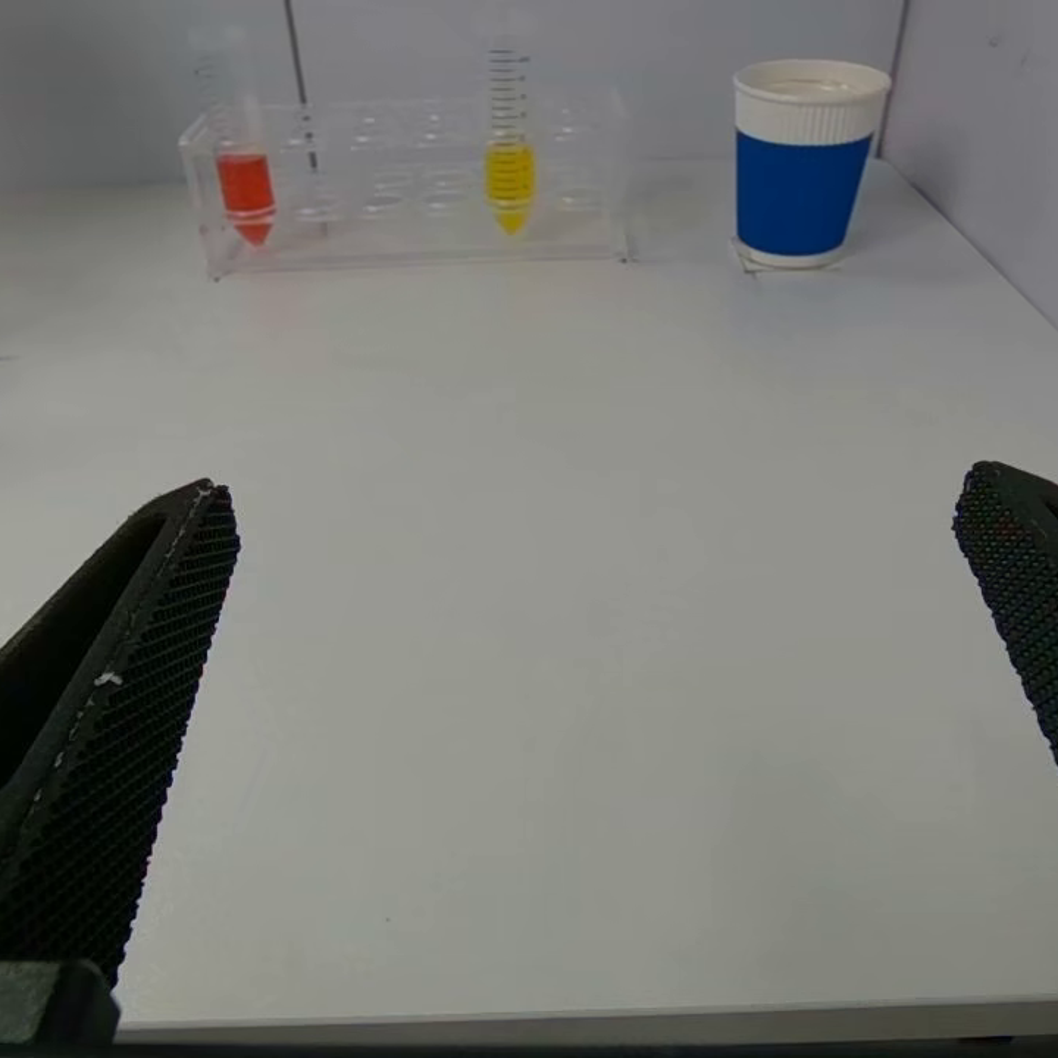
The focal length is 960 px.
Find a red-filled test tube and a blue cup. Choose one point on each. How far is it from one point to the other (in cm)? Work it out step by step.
Red-filled test tube: pixel (238, 166), depth: about 51.5 cm
Blue cup: pixel (805, 97), depth: about 50.1 cm
Difference across the image: about 30.4 cm
Depth difference = 51.5 - 50.1 = 1.4 cm
Straight-line distance = sqrt(difference across the image^2 + depth difference^2) = sqrt(30.4^2 + 1.4^2) = 30.4 cm
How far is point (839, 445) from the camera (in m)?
0.38
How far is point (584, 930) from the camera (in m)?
0.22
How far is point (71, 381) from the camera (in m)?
0.45
